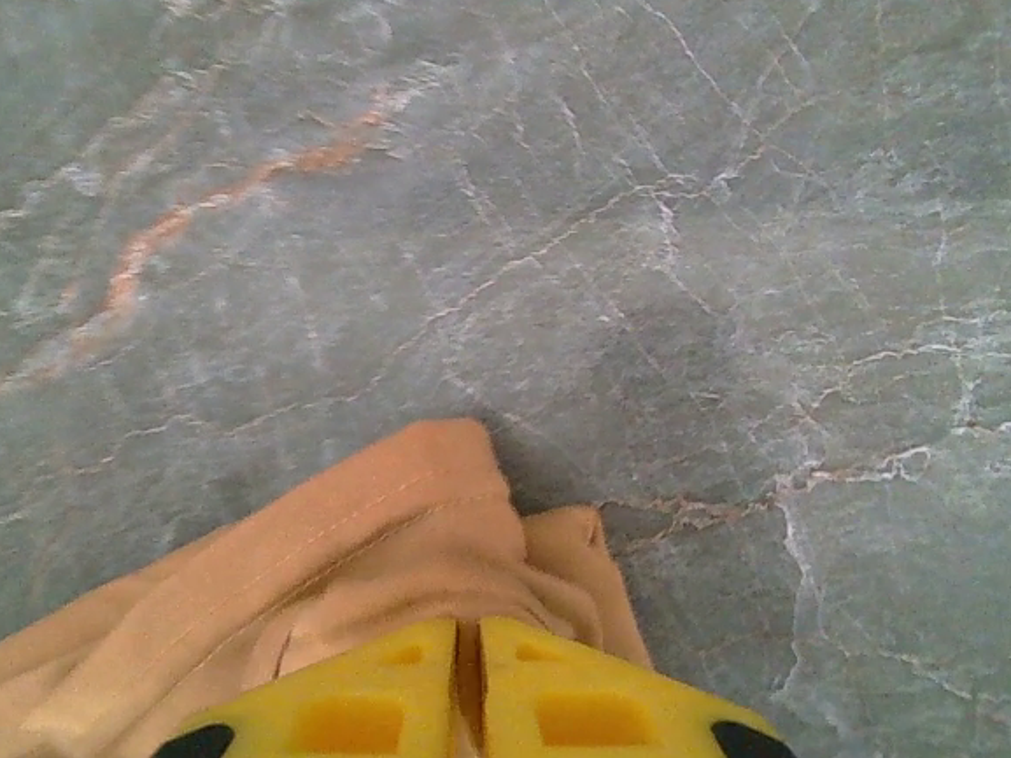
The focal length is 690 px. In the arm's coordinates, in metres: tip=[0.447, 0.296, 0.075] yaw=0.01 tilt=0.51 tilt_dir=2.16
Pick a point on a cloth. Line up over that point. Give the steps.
Cloth: at (409, 533)
Spot straight below the gripper: (504, 603)
Error right in the picture ≈ -0.018 m
Error up in the picture ≈ 0.009 m
Picture right, in the arm's axes = (cos(yaw), sin(yaw)) = (cos(0.01), sin(0.01)) = (1.000, 0.010)
Picture up, in the arm's axes = (-sin(yaw), cos(yaw)) = (-0.010, 1.000)
Move = error right × picture right + error up × picture up = -0.018 × (1.000, 0.010) + 0.009 × (-0.010, 1.000) = (-0.018, 0.009) m
Goal = tip + move = (0.447, 0.296) + (-0.018, 0.009) = (0.429, 0.305) m
Distance to move = √((-0.018)² + 0.009²) = 0.02012 m
Lined up to begin with (within 0.02 m)? 0.02012 ≥ 0.02, so no
